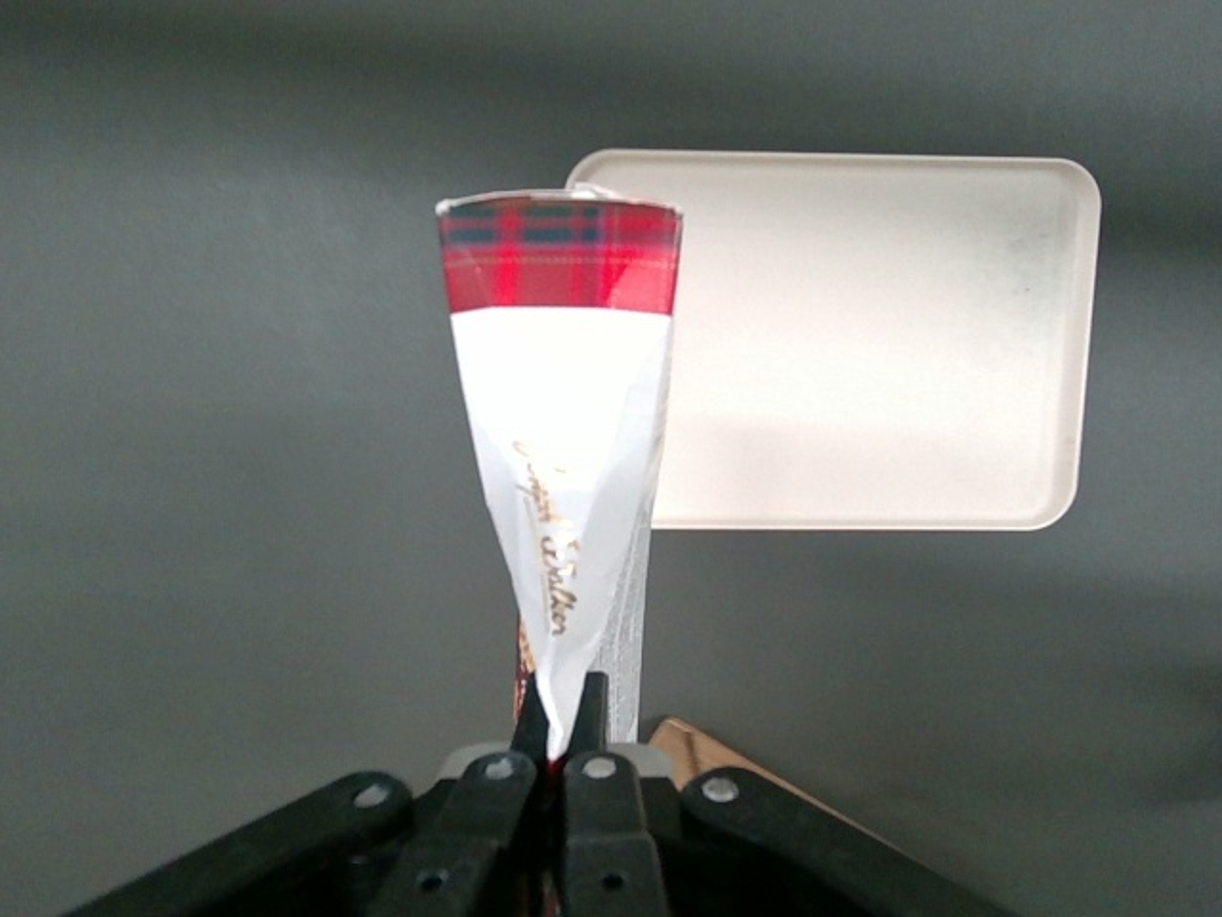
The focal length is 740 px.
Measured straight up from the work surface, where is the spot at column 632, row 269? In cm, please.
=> Its height is 40.6 cm.
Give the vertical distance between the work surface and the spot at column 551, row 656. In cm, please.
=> It's 41.5 cm up.
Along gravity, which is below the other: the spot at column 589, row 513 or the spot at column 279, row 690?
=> It's the spot at column 279, row 690.
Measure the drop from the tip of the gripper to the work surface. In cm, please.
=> The tips are 38.5 cm up.
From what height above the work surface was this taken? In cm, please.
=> It's 54.1 cm up.
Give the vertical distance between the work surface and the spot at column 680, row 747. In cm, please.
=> It's 2.4 cm up.
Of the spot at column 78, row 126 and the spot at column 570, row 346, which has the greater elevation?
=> It's the spot at column 570, row 346.
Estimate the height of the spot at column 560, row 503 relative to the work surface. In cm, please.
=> It's 41.3 cm up.
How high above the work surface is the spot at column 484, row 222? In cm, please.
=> It's 40.3 cm up.
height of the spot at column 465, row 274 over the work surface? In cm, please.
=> It's 40.2 cm up.
